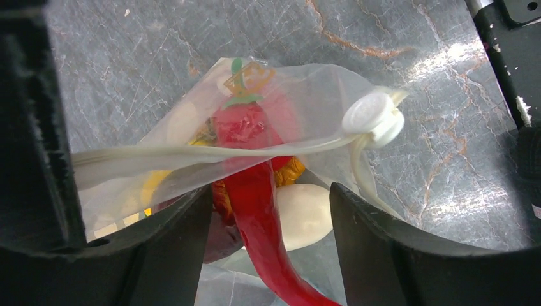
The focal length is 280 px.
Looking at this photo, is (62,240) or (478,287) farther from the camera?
(62,240)

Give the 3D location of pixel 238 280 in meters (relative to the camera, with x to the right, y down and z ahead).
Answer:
(-0.043, 0.150, 0.325)

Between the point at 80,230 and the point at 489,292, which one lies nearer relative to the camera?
the point at 489,292

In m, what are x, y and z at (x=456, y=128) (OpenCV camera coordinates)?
(0.157, -0.022, 0.237)

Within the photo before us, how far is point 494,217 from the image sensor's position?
0.234m

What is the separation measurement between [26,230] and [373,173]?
0.823 ft

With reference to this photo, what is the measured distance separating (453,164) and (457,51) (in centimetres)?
9.7

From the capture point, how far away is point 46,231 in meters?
0.066

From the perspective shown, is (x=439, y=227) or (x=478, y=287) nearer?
(x=478, y=287)

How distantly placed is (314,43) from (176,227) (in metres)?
0.235

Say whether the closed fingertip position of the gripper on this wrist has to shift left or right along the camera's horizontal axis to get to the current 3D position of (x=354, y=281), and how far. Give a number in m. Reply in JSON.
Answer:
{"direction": "right", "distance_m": 0.032}

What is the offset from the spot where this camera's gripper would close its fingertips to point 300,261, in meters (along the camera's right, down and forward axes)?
(0.030, 0.098, 0.147)

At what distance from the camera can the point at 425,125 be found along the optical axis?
0.245 meters

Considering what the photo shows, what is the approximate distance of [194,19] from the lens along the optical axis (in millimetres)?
314

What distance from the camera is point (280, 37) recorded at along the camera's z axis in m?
0.282

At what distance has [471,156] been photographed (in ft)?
0.771

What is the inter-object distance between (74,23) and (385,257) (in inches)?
18.85

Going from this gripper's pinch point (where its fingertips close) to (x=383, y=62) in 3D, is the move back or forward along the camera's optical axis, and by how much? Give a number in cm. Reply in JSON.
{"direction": "forward", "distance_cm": 10.3}

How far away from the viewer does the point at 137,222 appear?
0.301 ft

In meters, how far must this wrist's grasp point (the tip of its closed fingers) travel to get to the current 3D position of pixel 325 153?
0.135

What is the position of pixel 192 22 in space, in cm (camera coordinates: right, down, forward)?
(-9.5, -15.1, 31.5)

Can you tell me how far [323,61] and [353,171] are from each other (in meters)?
0.111

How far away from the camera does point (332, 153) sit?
0.887ft

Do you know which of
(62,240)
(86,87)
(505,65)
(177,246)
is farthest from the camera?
(86,87)

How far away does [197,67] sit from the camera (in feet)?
1.043

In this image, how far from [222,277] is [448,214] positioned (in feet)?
0.835

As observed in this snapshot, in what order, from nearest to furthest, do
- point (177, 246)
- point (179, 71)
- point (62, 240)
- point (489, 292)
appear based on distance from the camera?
point (489, 292) → point (62, 240) → point (177, 246) → point (179, 71)
